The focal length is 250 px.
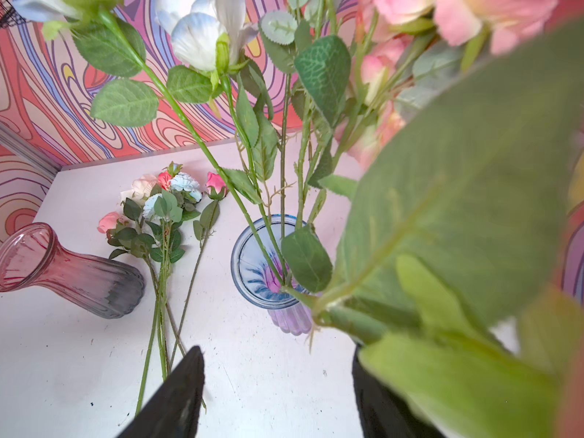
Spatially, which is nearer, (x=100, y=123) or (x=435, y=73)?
(x=435, y=73)

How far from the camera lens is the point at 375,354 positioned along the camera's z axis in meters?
0.073

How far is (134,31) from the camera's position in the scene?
0.587 feet

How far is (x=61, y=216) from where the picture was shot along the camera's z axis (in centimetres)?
64.1

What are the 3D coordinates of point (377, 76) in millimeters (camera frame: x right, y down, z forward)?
(47, -75, 141)

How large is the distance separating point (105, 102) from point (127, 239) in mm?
429

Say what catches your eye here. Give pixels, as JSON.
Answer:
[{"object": "leaning stem", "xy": [354, 322]}]

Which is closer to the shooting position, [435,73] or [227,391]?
[435,73]

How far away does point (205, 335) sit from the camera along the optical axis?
0.446 m

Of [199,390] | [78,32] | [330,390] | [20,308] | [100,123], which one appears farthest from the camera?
[100,123]

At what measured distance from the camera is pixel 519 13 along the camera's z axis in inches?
3.87

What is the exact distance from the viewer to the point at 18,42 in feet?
1.566

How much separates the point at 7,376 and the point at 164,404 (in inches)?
28.49

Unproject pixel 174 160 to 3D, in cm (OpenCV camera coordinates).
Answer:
(-33.9, -15.8, 67.8)

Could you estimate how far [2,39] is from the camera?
471 millimetres

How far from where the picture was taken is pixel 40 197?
2.380ft

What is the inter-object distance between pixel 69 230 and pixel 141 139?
304 mm

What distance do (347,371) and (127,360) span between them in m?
0.404
